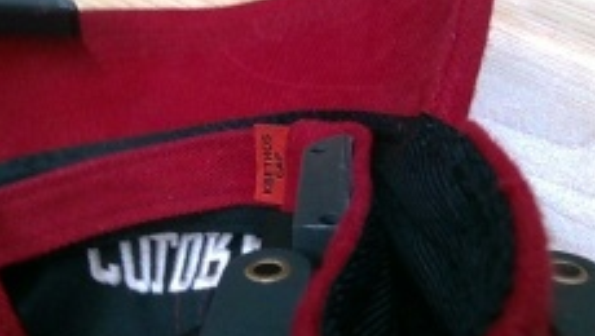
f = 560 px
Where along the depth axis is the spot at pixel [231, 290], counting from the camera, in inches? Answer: About 2.9 inches.
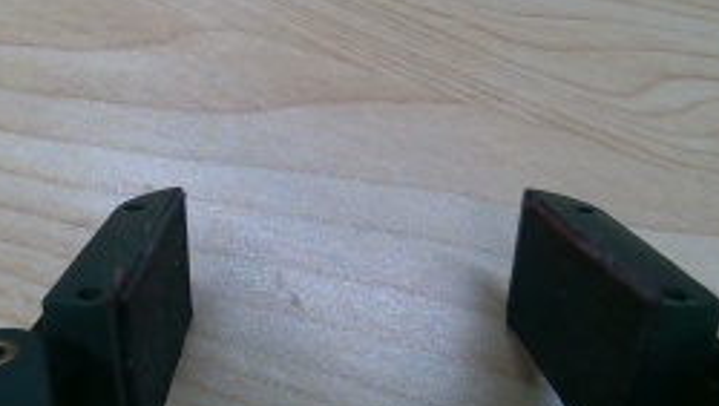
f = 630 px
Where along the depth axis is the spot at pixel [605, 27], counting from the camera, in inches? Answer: About 6.0 inches.
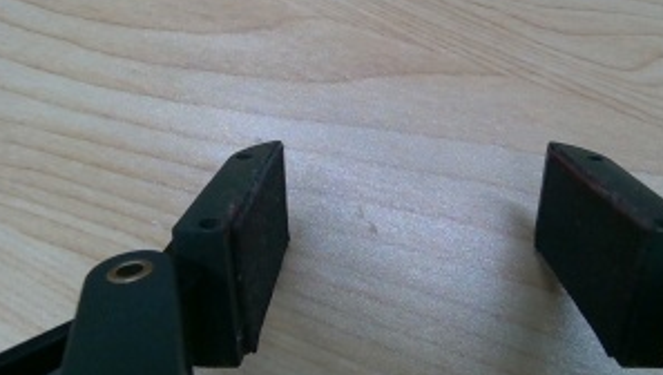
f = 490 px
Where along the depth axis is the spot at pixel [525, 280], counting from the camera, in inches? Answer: About 4.1 inches.
